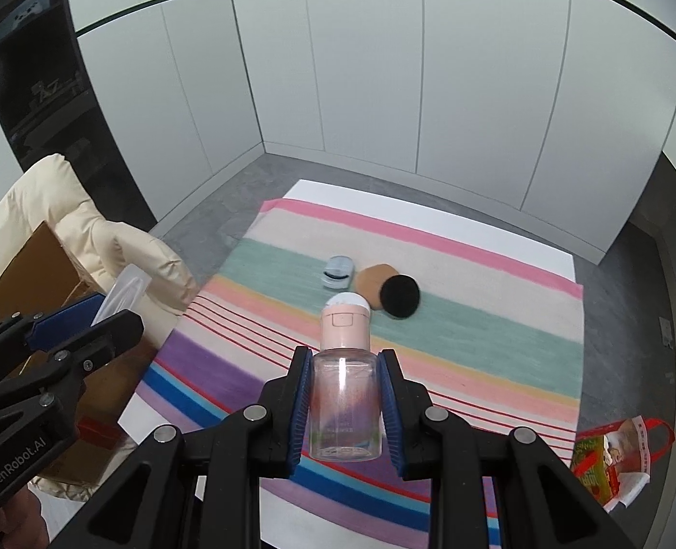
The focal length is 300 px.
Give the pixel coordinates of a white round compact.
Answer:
(349, 297)

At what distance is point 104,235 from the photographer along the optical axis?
1.471ft

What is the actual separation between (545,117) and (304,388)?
3.545 feet

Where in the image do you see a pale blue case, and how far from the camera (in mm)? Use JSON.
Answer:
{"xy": [337, 272], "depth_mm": 403}

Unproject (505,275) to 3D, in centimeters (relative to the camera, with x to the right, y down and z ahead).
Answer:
(24.8, 0.1, 39.3)

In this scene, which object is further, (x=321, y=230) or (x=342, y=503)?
(x=321, y=230)

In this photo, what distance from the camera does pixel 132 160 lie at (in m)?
0.941

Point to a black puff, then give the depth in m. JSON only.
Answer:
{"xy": [399, 295], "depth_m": 0.361}

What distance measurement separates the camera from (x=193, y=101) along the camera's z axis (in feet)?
3.488

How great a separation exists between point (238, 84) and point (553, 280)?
153.3cm

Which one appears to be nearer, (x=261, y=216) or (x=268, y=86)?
(x=261, y=216)

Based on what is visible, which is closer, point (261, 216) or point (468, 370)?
point (468, 370)

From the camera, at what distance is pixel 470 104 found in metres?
0.843

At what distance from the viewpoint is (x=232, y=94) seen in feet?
4.018

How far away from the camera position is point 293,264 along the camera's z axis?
439 millimetres

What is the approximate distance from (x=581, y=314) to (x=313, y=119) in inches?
51.81

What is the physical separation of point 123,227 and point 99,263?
0.584 ft

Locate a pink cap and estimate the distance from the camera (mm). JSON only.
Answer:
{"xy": [345, 328], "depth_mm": 113}

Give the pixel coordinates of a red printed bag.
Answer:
(615, 453)

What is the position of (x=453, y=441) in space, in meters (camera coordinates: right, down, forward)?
(0.029, 0.043, 0.063)

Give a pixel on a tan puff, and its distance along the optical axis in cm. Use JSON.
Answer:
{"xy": [374, 279], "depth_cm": 39.0}

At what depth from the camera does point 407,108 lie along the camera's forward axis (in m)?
0.989

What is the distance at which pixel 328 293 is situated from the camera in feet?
1.316
